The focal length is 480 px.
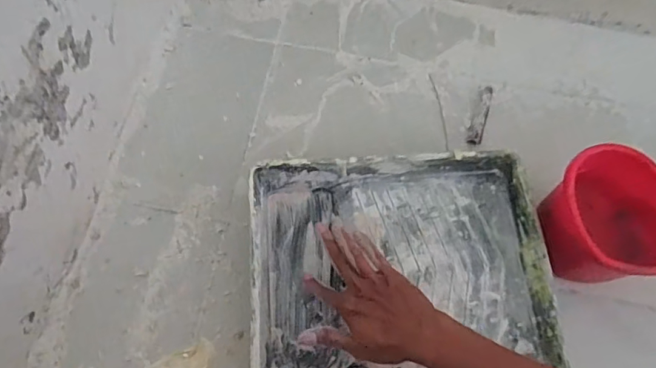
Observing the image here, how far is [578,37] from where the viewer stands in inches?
30.55

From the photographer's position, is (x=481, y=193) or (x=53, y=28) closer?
(x=53, y=28)

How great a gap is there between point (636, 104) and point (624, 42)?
97 mm

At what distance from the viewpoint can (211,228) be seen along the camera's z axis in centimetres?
62.8

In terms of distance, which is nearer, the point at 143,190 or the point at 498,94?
the point at 143,190

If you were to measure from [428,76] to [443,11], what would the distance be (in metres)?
0.12

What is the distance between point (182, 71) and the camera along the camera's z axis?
2.405 feet

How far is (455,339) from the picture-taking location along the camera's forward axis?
441mm

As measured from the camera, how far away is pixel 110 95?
633 mm

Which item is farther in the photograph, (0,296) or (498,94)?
(498,94)

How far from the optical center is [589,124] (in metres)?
0.76

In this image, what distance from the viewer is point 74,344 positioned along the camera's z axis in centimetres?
55.3

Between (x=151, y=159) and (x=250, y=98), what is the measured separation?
0.17 m

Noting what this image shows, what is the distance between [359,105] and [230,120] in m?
0.19

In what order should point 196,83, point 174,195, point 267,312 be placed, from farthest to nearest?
point 196,83 > point 174,195 > point 267,312

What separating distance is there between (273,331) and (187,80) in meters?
0.40

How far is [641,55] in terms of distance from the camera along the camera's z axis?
768mm

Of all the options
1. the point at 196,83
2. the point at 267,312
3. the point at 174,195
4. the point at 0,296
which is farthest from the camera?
the point at 196,83

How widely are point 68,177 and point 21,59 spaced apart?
6.02 inches

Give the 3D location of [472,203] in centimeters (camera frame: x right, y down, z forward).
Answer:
(18.1, 2.6, 62.6)

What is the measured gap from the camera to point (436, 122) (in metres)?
0.73

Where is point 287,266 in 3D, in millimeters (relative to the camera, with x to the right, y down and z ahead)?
(-54, 107, 613)

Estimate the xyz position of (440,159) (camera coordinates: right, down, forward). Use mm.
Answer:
(137, -28, 612)
